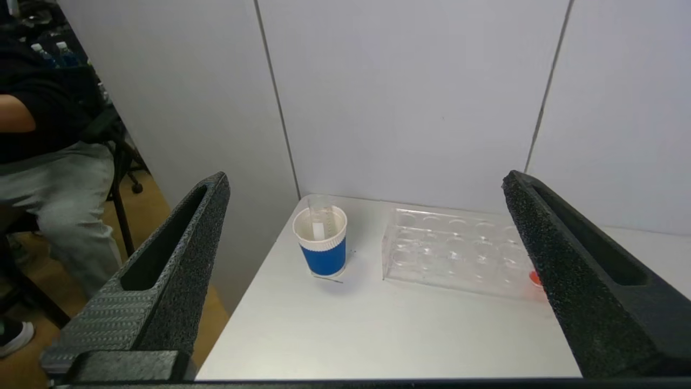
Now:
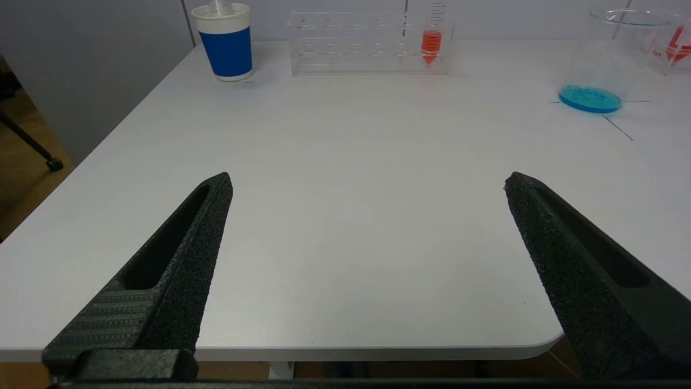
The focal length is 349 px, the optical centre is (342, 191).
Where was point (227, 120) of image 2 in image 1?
[309, 353]
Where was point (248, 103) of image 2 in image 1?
[333, 325]
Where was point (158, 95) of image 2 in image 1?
[258, 289]
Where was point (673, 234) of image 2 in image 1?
out of view
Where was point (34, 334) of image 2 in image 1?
out of view
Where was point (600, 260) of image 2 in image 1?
on the gripper
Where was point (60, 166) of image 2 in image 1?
hidden
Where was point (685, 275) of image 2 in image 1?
out of view
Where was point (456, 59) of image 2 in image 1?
hidden
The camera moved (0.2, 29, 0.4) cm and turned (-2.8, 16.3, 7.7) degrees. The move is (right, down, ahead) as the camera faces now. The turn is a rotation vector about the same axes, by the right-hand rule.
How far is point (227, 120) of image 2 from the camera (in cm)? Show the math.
Same point in image 1: (309, 353)
Lens distortion: small
Without the rotation = (309, 353) rotated by (2.8, -16.3, -7.7) degrees = (228, 352)
Parallax in y = 352 - 120 = 232 px
Pixels from centre = 352 - 191 = 161 px
Depth = (focal length * move down - pixels from centre * move ahead) / parallax = (349 * 29 - 161 * 0.4) / 232 = (10121 - 64.4) / 232 = 10056.6 / 232 = 43.3 cm
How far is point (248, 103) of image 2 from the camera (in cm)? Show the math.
Same point in image 1: (333, 325)
Lens distortion: small
Without the rotation = (333, 325) rotated by (2.8, -16.3, -7.7) degrees = (249, 318)
Parallax in y = 318 - 103 = 215 px
Pixels from centre = 318 - 191 = 127 px
Depth = (focal length * move down - pixels from centre * move ahead) / parallax = (349 * 29 - 127 * 0.4) / 215 = (10121 - 50.8) / 215 = 10070.2 / 215 = 46.8 cm
